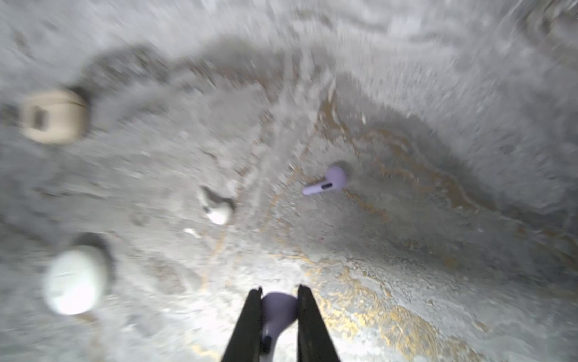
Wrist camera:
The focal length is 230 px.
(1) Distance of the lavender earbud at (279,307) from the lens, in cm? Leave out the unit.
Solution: 8
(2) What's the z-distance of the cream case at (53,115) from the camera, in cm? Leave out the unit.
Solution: 19
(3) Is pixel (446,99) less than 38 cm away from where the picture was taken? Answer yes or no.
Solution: Yes
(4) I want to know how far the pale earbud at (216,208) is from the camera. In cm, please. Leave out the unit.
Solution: 18
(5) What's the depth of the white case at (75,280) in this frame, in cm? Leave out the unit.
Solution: 18
